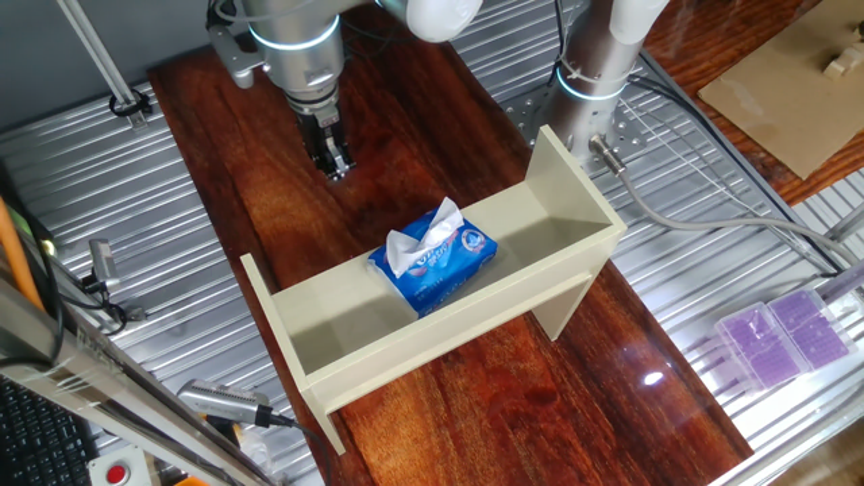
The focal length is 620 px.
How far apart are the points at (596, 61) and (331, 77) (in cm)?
47.5
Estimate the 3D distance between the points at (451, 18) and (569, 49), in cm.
46.0
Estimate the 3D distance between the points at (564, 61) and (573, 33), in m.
0.055
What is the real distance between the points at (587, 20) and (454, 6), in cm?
42.3
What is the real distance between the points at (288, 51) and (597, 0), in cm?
48.5
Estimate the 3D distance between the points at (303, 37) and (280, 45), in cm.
3.7
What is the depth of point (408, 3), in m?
0.615
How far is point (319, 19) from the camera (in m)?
0.663
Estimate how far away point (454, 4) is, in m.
0.621
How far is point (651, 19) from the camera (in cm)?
94.2
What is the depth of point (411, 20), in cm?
62.8
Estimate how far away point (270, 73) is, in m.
0.731
